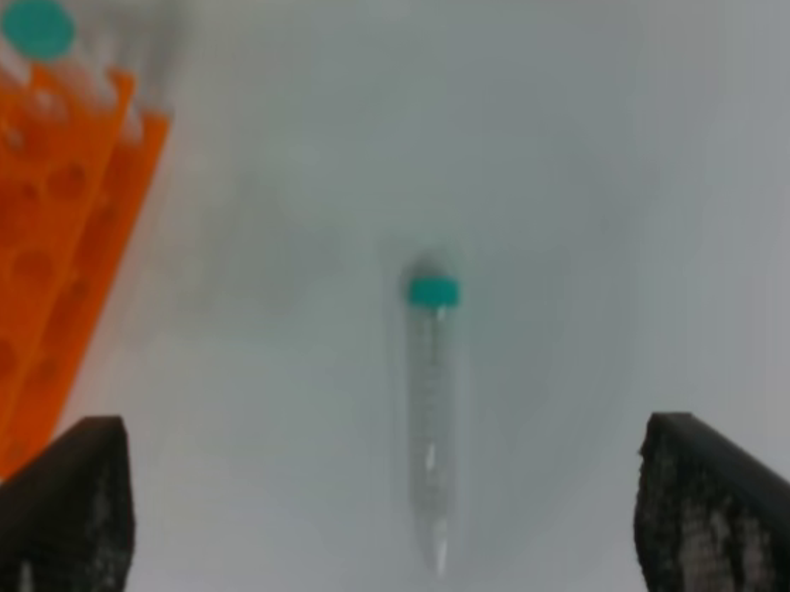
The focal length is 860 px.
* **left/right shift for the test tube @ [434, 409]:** Right: 0.034 metres
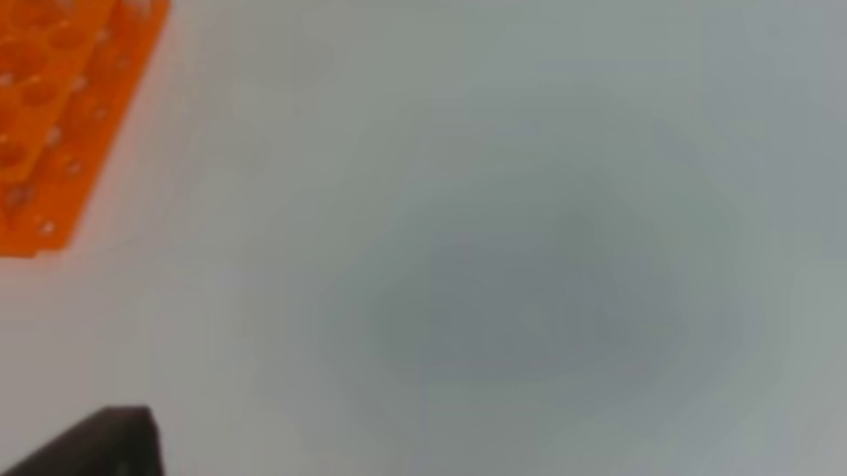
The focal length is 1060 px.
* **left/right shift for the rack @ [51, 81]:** Left: 0.195 metres
